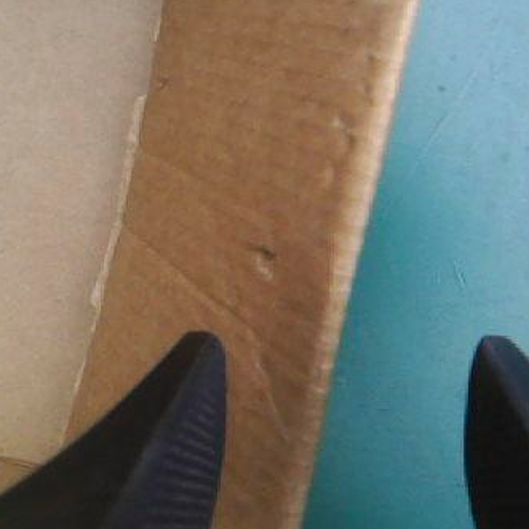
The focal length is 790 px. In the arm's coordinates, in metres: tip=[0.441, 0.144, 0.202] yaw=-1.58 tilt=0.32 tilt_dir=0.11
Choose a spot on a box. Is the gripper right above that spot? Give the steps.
Box: pixel (63, 200)
Spot straight below the gripper: (346, 376)
Gap right in the image ~ -0.086 m
Gap up in the image ~ 0.021 m
Image right, in the arm's axes = (cos(yaw), sin(yaw)) = (cos(-1.58), sin(-1.58)) = (-0.009, -1.000)
Image up, in the arm's axes = (-sin(yaw), cos(yaw)) = (1.000, -0.009)
Move = gap right * image right + gap up * image up = -0.086 * (-0.009, -1.000) + 0.021 * (1.000, -0.009) = (0.022, 0.086) m
Goal = tip + move = (0.441, 0.144) + (0.022, 0.086) = (0.463, 0.230) m
Distance to move = sqrt(0.022**2 + 0.086**2) = 0.089 m
Lined up (within 0.02 m)? 0.089 >= 0.02, so no
